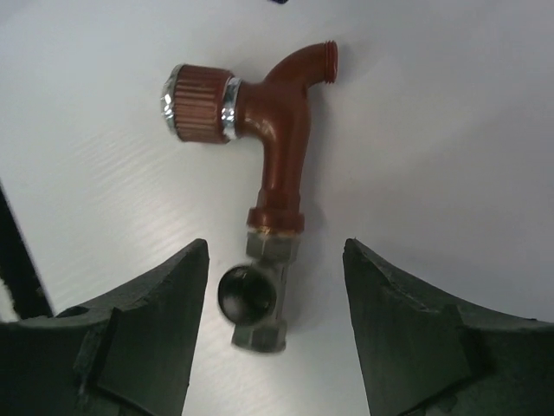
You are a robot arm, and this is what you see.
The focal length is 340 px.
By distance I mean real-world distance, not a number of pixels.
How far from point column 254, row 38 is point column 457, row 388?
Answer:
7.5 inches.
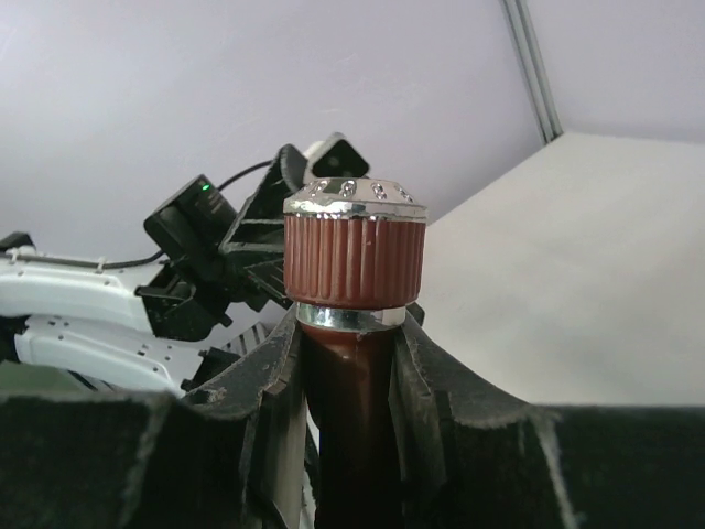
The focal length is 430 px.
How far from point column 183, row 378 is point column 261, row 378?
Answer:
17.6 inches.
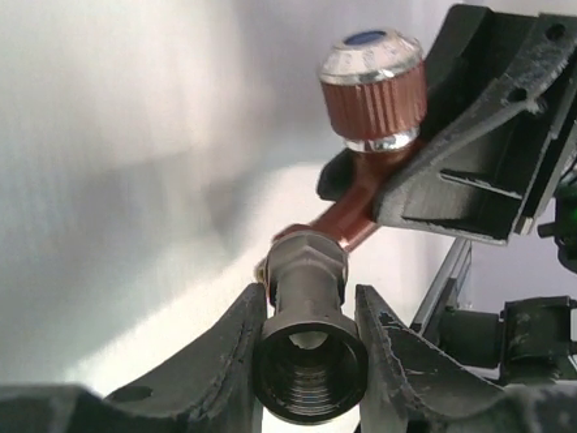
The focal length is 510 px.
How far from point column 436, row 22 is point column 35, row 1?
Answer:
19.4 inches.
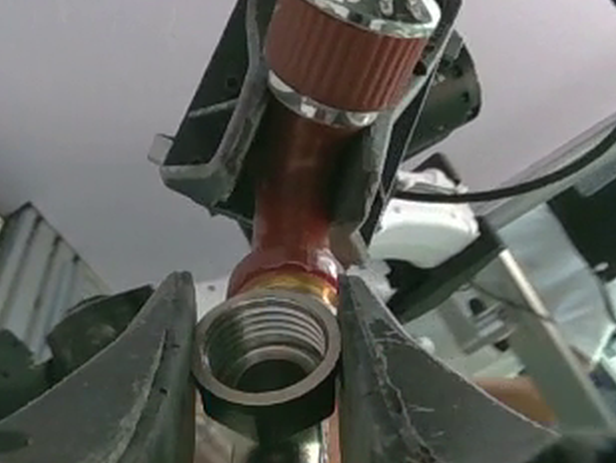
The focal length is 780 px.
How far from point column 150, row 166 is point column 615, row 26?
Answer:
19.9 inches.
